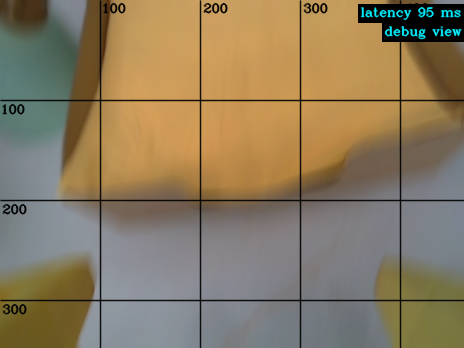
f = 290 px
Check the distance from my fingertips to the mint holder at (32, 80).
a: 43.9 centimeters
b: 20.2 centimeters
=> b
